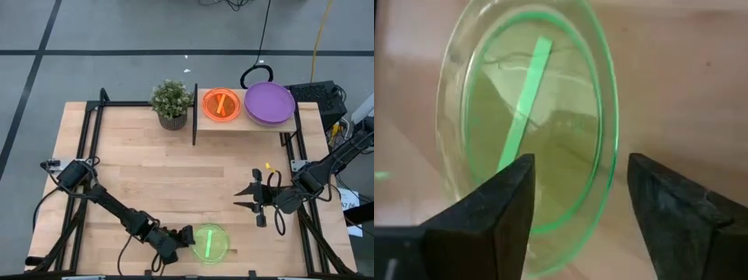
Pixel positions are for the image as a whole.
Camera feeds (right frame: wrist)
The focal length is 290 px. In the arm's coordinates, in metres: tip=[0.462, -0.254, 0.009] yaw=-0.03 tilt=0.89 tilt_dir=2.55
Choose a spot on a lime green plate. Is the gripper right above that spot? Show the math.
Lime green plate: pixel (529, 109)
Spot straight below the gripper: (601, 169)
Offset right in the picture ≈ -0.045 m
Offset up in the picture ≈ 0.028 m
Picture right, in the arm's axes = (cos(yaw), sin(yaw)) = (cos(-0.03), sin(-0.03)) = (1.000, -0.030)
Picture up, in the arm's axes = (-sin(yaw), cos(yaw)) = (0.030, 1.000)
Move = offset right · picture right + offset up · picture up = -0.045 · (1.000, -0.030) + 0.028 · (0.030, 1.000) = (-0.044, 0.029) m
Goal = tip + move = (0.462, -0.254) + (-0.044, 0.029) = (0.418, -0.225) m
Length of the move = √((-0.044)² + 0.029²) = 0.053 m
Lined up (within 0.02 m)? 0.053 ≥ 0.02, so no
